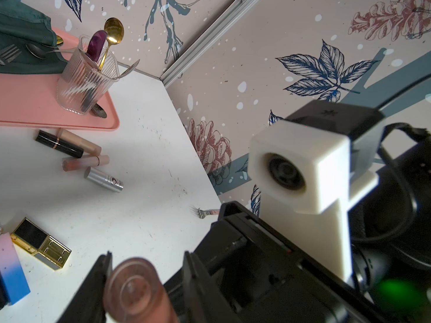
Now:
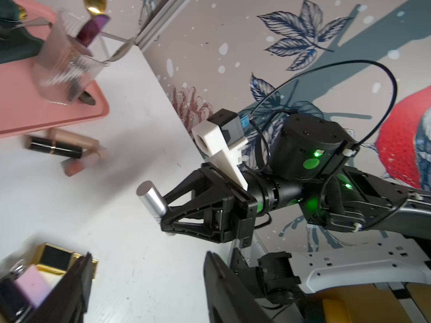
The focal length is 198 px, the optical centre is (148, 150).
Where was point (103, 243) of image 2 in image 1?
[84, 240]
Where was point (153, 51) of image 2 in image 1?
[176, 87]
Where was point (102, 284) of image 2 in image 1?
[72, 279]
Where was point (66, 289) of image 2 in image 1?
on the gripper
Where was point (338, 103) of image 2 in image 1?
hidden
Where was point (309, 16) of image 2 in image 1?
[329, 58]
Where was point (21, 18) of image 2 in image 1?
[57, 44]
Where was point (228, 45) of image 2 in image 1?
[247, 83]
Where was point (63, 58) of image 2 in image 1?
[80, 73]
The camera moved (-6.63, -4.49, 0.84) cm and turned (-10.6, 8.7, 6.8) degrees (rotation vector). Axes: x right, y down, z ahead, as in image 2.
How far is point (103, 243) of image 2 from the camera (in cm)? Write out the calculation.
Match in image 1: (84, 240)
Lens distortion: small, but non-square pixels can throw off triangulation
Depth by eye ~ 30.3 cm
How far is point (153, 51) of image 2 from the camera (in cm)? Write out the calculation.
Match in image 1: (176, 87)
Lens distortion: small, but non-square pixels can throw off triangulation
Depth by eye ~ 80.8 cm
